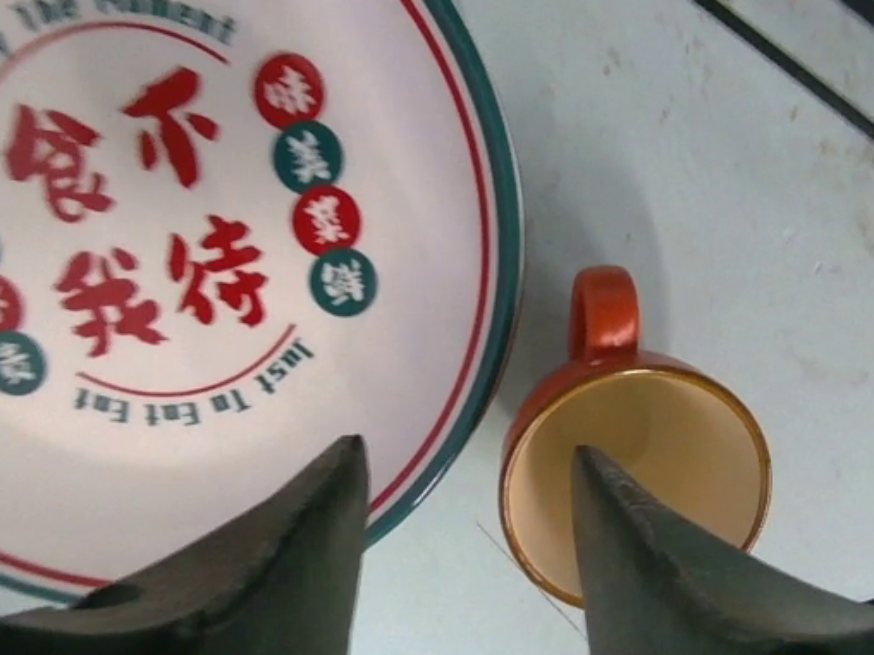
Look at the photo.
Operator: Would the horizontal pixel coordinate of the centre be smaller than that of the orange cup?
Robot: Yes
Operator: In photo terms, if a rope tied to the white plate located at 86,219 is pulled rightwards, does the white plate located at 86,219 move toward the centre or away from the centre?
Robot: Toward the centre
